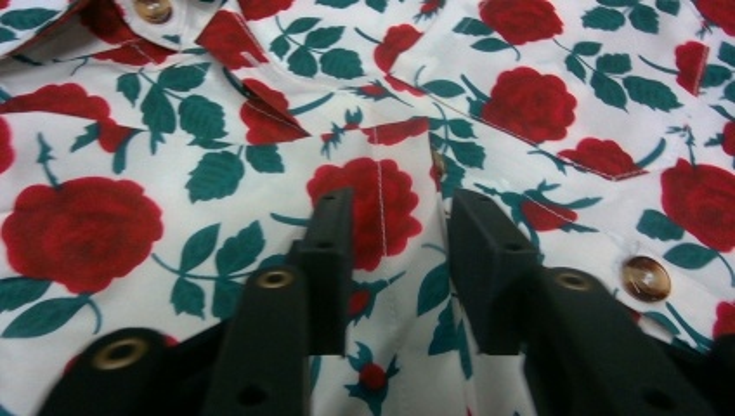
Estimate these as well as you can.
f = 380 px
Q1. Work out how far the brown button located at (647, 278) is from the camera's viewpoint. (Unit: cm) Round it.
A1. 10 centimeters.

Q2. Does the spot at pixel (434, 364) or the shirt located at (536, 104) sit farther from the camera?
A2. The shirt located at (536, 104).

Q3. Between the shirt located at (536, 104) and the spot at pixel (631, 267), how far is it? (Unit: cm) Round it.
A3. 6 centimeters.

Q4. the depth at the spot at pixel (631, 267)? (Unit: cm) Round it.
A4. 10 centimeters.

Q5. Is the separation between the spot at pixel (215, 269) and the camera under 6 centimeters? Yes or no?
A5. No.

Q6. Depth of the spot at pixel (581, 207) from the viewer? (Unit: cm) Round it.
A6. 12 centimeters.

